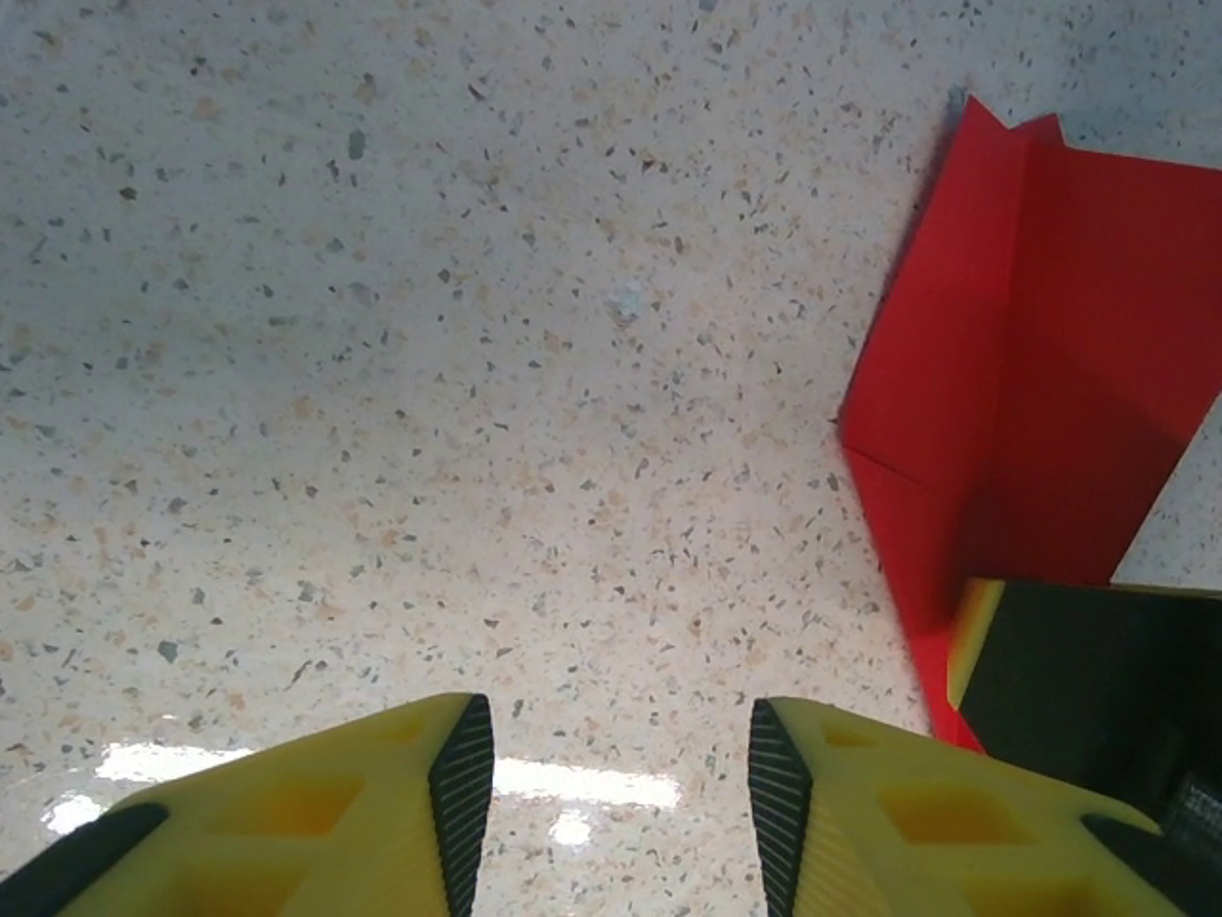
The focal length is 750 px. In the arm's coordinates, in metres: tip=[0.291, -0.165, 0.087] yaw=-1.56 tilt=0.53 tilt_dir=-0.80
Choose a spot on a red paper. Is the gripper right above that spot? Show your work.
Red paper: at (1037, 381)
Spot straight below the gripper: (486, 574)
Error right in the image ≈ 0.148 m
Error up in the image ≈ 0.041 m
Image right, in the arm's axes = (cos(yaw), sin(yaw)) = (cos(-1.56), sin(-1.56)) = (0.011, -1.000)
Image up, in the arm's axes = (-sin(yaw), cos(yaw)) = (1.000, 0.011)
Move = error right * image right + error up * image up = 0.148 * (0.011, -1.000) + 0.041 * (1.000, 0.011) = (0.043, -0.148) m
Target = tip + move = (0.291, -0.165) + (0.043, -0.148) = (0.334, -0.313) m
Distance to move = sqrt(0.043^2 + (-0.148)^2) = 0.154 m
Lined up (within 0.02 m)? 0.154 >= 0.02, so no
